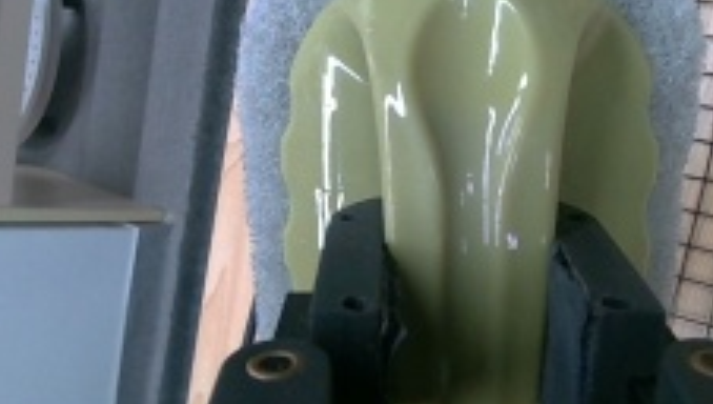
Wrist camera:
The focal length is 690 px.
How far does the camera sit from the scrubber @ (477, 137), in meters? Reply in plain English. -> The scrubber @ (477, 137) sits about 0.09 meters away.
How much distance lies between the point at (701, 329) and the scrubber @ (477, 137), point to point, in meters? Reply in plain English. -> It's about 0.21 meters.
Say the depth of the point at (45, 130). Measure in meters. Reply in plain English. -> Estimated at 1.89 meters.
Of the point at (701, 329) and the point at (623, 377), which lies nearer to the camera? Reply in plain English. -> Pretty sure it's the point at (623, 377).
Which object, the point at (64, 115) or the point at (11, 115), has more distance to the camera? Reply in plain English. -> The more distant is the point at (64, 115).
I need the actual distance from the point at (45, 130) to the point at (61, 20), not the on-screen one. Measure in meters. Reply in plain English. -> Somewhere around 0.30 meters.
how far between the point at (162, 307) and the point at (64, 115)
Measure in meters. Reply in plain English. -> My estimate is 0.65 meters.
